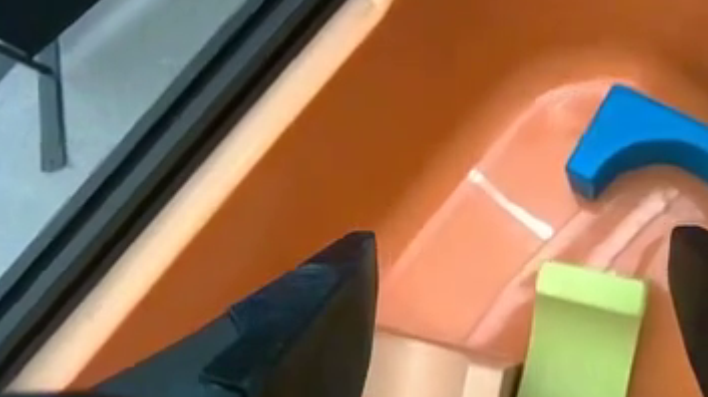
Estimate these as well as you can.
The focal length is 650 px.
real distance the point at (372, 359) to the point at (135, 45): 127.9 cm
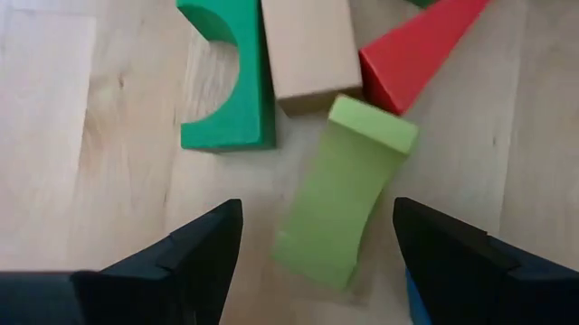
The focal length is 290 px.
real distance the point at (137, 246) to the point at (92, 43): 9.8 cm
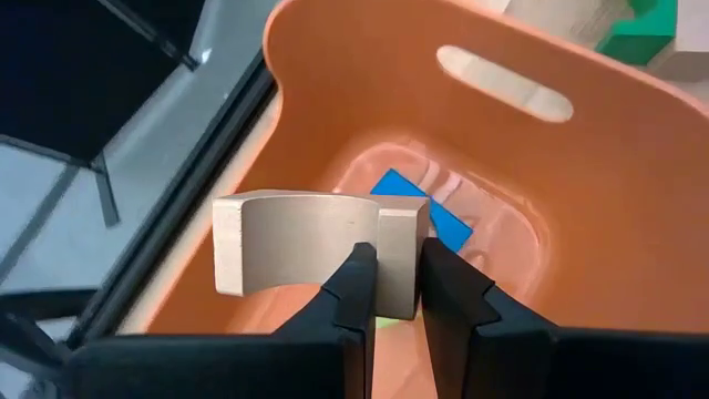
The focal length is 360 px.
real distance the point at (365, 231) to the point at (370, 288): 3.2 cm
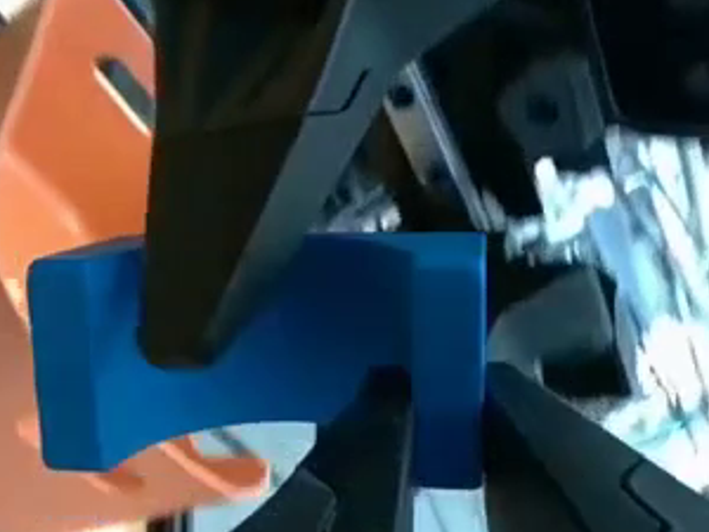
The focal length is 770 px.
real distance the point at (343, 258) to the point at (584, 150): 8.1 cm
